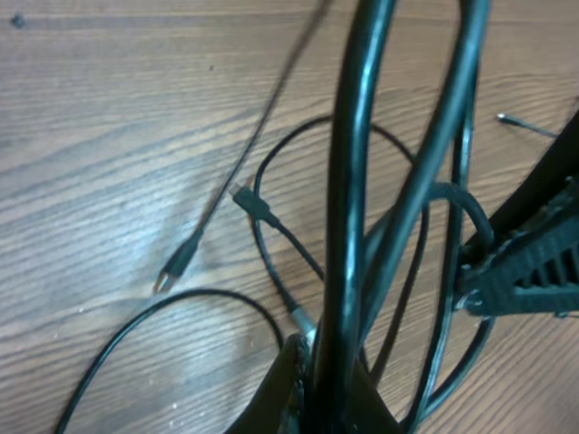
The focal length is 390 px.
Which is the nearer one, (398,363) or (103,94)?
(103,94)

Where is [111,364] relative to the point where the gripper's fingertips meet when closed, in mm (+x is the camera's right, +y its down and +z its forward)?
(-122, 61, 167)

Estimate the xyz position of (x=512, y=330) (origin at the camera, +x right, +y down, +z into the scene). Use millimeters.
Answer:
(236, 121, 394)

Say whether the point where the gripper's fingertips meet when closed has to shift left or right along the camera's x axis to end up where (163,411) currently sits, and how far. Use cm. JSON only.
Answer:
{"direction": "left", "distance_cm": 9.0}

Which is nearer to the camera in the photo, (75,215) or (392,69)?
(75,215)

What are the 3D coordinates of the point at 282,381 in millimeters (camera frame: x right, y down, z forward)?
(-1, 29, 69)

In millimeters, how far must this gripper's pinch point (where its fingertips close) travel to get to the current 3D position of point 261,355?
215

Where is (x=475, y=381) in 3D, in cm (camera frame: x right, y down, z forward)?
(17.9, 15.8, 36.0)

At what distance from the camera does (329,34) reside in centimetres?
40.8

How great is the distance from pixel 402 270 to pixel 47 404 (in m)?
0.28

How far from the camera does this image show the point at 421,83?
1.446ft

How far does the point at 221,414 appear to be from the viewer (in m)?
0.28

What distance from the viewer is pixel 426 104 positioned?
43.5 centimetres

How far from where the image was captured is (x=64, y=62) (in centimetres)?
30.3

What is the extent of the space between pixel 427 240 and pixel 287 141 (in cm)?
17.0

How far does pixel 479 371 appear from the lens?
1.198 ft

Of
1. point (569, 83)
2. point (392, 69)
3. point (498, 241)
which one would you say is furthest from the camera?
point (569, 83)

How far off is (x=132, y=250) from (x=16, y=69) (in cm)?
15.0

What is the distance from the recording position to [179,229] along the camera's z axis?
300 millimetres

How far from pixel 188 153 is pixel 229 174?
35mm

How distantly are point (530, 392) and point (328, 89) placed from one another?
0.37m

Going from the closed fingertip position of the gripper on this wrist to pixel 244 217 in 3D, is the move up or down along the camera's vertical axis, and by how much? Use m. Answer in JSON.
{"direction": "up", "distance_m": 0.033}

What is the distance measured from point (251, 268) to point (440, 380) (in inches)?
7.99

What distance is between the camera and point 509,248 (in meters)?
0.11

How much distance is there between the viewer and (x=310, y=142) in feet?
1.19

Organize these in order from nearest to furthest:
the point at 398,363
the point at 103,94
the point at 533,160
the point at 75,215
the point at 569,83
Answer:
the point at 75,215 → the point at 103,94 → the point at 398,363 → the point at 533,160 → the point at 569,83
